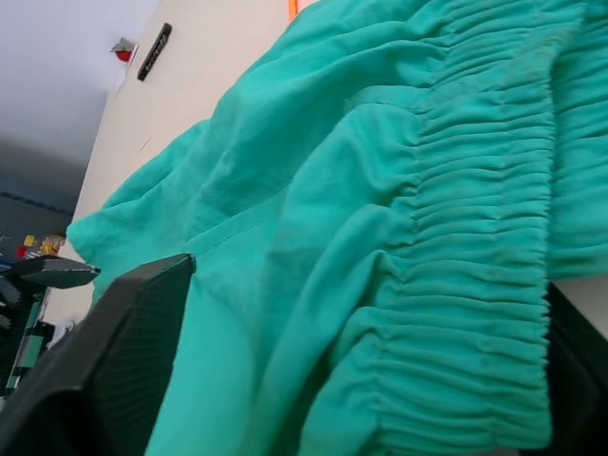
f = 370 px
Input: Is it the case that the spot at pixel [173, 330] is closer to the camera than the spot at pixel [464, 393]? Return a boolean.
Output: False
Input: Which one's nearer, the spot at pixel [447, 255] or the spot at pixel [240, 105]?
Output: spot at pixel [447, 255]
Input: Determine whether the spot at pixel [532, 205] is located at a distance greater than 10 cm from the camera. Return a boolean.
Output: False
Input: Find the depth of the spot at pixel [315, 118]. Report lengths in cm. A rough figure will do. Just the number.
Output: 12
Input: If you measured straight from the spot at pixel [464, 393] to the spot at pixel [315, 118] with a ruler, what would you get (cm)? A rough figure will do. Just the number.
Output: 9
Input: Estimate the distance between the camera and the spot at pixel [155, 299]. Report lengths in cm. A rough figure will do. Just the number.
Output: 8
